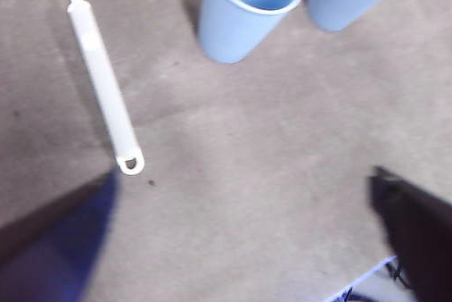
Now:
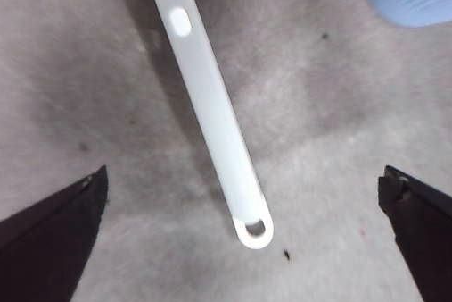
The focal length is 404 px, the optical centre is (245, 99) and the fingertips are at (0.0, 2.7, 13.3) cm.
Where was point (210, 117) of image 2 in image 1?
[106, 93]
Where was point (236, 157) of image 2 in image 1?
[121, 118]
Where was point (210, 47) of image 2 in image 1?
[107, 59]
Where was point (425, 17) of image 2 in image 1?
[229, 53]
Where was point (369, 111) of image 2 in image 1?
[202, 103]
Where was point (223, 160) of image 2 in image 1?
[112, 118]
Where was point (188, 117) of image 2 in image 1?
[90, 99]
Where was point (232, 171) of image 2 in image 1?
[117, 126]
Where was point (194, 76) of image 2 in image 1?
[97, 71]
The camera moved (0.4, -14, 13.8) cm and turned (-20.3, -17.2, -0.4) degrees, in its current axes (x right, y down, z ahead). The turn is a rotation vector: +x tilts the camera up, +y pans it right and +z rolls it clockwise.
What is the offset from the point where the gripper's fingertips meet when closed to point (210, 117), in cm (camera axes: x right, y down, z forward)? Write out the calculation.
In image 1: (106, 93)
Lens distortion: small
Corrected for the turn = (106, 93) rotated by (20.3, 17.2, 0.4) degrees = (229, -54)
Shift in y = -54 − 117 = -171 px
Pixels from centre = -54 − 99 = -153 px
Depth = (focal length × move down − pixels from centre × move ahead) / shift = (404 × (-14) − (-153) × 13.8) / (-171) = (-5656 − (-2111.4)) / (-171) = -3544.6 / (-171) = 20.7 cm
Right of the camera = (x − centre x) × depth / focal length = (210 − 245) × 20.7 / 404 = -1.8 cm
Down from the camera = (y − centre y) × depth / focal length = (117 − 99) × 20.7 / 404 = 0.9 cm
Offset = (right, down, depth) − fingertips = (-1.8, 0.9, 20.7) − (0.0, 2.7, 13.3) = (-1.8, -1.8, 7.4) cm
Between the fingers? no
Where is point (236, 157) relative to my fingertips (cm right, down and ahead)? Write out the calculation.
In image 1: (121, 118)
Lens distortion: small
Corrected for the turn = (121, 118) rotated by (20.3, 17.2, 0.4) degrees = (245, -28)
Shift in y = -28 − 157 = -185 px
Pixels from centre = -28 − 99 = -127 px
Depth = (focal length × move down − pixels from centre × move ahead) / shift = (404 × (-14) − (-127) × 13.8) / (-185) = (-5656 − (-1752.6)) / (-185) = -3903.4 / (-185) = 21.1 cm
Right of the camera = (x − centre x) × depth / focal length = (236 − 245) × 21.1 / 404 = -0.5 cm
Down from the camera = (y − centre y) × depth / focal length = (157 − 99) × 21.1 / 404 = 3.0 cm
Offset = (right, down, depth) − fingertips = (-0.5, 3.0, 21.1) − (0.0, 2.7, 13.3) = (-0.5, 0.3, 7.8) cm
Between the fingers? no
